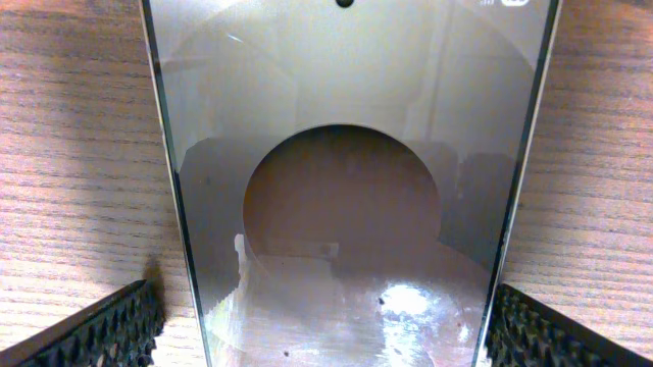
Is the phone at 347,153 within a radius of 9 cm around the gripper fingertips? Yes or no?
yes
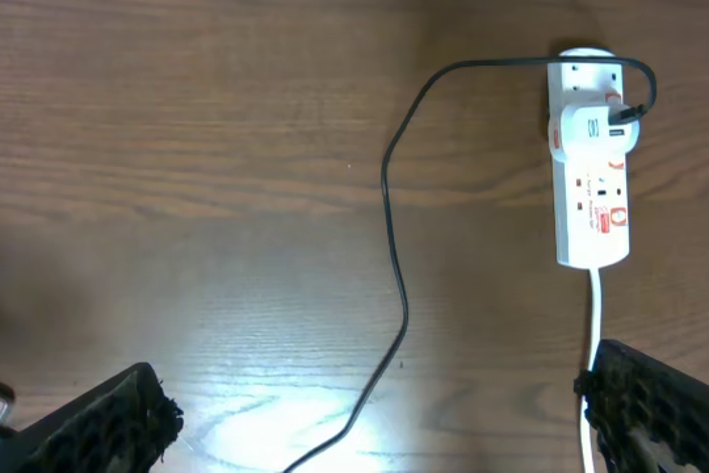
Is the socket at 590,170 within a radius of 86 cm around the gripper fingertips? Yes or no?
yes
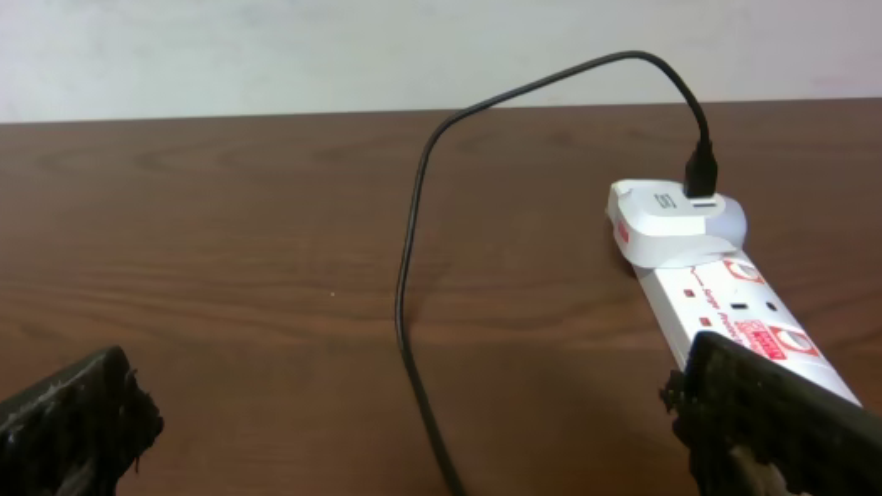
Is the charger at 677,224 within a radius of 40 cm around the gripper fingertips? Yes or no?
yes
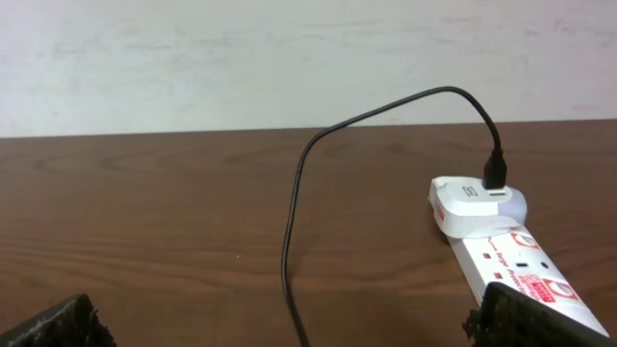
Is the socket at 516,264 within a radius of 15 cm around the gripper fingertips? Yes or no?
no
